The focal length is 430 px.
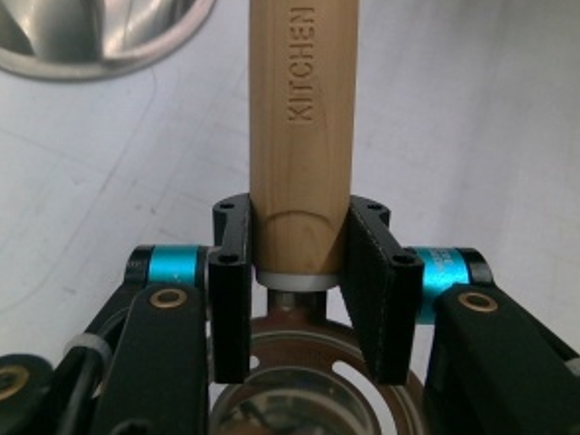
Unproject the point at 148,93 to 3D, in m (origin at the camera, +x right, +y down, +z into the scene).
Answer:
(-0.070, -0.061, 0.204)

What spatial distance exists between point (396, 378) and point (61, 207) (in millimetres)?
156

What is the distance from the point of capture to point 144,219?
18.0 cm

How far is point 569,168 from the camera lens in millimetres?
222

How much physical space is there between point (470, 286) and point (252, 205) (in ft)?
0.16

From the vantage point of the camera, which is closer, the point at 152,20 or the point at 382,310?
the point at 382,310

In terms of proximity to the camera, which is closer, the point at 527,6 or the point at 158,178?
the point at 158,178

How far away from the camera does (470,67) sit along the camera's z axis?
0.24m

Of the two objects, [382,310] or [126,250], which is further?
[126,250]

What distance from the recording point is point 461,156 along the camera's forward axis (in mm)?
216

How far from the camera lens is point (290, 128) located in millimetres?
92

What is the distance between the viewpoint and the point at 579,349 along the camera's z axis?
0.19 meters

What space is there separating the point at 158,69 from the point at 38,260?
10.9cm

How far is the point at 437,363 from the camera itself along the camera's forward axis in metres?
0.07

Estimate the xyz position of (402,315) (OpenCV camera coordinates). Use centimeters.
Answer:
(2.0, 1.7, 7.7)

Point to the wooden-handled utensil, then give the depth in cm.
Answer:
(301, 113), 9.1 cm

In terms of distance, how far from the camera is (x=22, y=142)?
18.5cm

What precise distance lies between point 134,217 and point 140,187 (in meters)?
0.01
